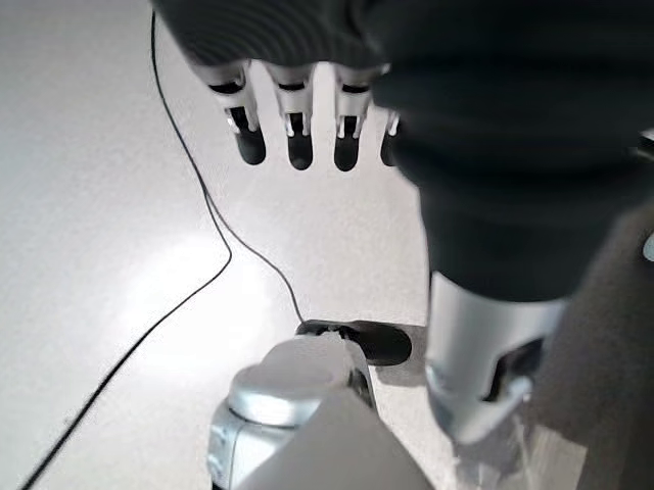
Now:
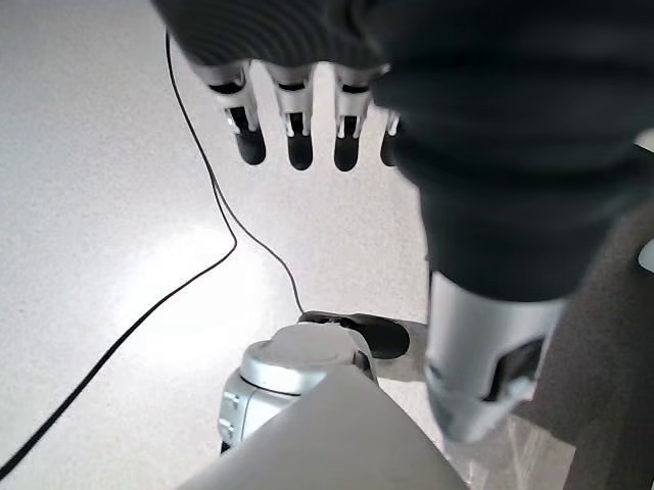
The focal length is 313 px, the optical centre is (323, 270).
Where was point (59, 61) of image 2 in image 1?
[43, 75]
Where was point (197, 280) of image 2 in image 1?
[193, 292]
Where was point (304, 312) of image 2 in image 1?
[302, 322]
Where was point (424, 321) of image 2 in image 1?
[425, 324]
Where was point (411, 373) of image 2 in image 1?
[414, 378]
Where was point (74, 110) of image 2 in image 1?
[60, 124]
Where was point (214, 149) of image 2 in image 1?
[203, 157]
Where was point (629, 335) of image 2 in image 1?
[638, 330]
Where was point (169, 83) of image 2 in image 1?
[155, 91]
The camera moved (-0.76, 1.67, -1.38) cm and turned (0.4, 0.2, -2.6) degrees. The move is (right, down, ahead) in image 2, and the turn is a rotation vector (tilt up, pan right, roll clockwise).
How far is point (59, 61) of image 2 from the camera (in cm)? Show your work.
In image 1: (43, 75)
Lens distortion: small
Without the rotation = (43, 75) rotated by (-0.4, -0.2, 2.6) degrees = (51, 65)
Parallax in x = 51 - 59 = -8 px, too small to triangulate
Estimated depth ≈ 75.9 cm
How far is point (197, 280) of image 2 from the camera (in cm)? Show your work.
In image 1: (193, 292)
Lens distortion: small
Without the rotation = (193, 292) rotated by (-0.4, -0.2, 2.6) degrees = (191, 288)
Parallax in y = 288 - 280 = 8 px, too small to triangulate
Estimated depth ≈ 62.4 cm
